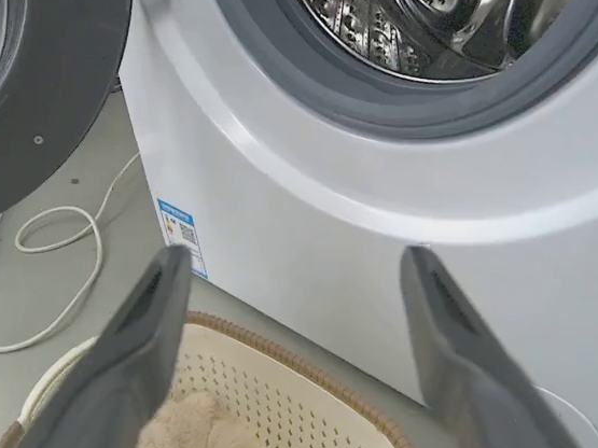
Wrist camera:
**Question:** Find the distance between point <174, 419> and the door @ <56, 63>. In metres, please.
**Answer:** roughly 0.323 metres

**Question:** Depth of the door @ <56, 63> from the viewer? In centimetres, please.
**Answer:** roughly 43.9 centimetres

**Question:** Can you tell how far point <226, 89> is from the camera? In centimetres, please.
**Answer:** roughly 50.2 centimetres

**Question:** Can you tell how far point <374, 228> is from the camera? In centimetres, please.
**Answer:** roughly 44.6 centimetres

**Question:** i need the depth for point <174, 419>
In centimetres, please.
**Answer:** roughly 46.0 centimetres

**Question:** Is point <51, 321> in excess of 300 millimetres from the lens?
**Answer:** yes

